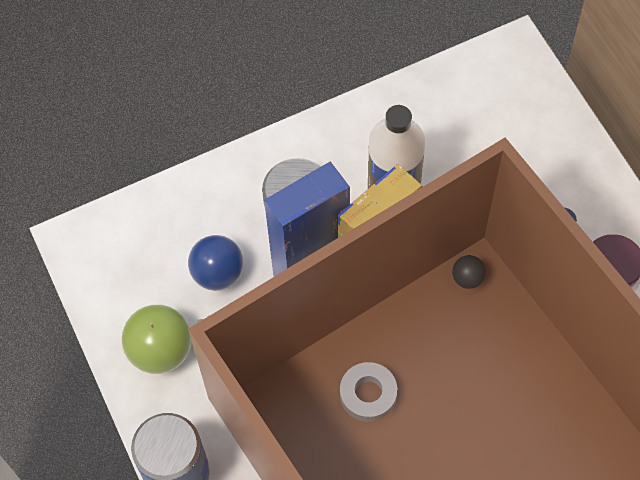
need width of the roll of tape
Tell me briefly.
My estimate is 6 cm.
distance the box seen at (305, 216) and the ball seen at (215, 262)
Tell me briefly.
It comes to 17 cm.
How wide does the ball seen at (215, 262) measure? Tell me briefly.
6 cm wide.
